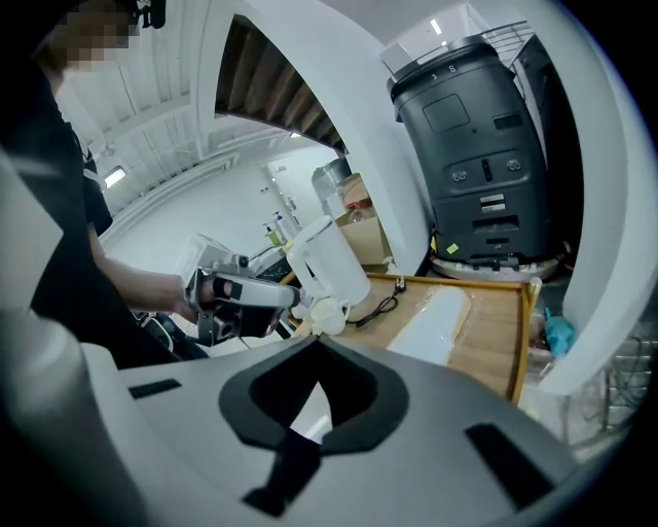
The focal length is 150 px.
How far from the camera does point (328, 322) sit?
39.7cm

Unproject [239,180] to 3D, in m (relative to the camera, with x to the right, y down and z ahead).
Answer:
(-1.708, -1.705, 2.776)

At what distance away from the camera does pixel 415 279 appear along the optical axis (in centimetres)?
39.2

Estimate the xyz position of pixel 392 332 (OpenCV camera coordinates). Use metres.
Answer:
(0.160, 0.159, 0.319)

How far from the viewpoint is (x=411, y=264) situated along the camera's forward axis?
0.782m

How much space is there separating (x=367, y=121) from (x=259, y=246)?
113.09 inches

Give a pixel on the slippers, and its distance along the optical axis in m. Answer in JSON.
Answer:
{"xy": [432, 321], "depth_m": 0.254}

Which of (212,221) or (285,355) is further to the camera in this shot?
(212,221)

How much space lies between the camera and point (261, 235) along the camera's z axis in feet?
9.971

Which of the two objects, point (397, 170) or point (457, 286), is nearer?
point (457, 286)

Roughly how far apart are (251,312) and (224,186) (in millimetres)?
3452

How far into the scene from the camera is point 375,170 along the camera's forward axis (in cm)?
61.0

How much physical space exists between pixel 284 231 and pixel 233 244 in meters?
2.334

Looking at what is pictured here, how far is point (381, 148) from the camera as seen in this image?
0.635m

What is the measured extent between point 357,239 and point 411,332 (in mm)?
721

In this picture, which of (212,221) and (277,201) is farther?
(277,201)

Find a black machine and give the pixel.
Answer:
(483,154)

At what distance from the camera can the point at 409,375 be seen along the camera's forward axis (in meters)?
0.060

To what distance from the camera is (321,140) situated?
7.138ft
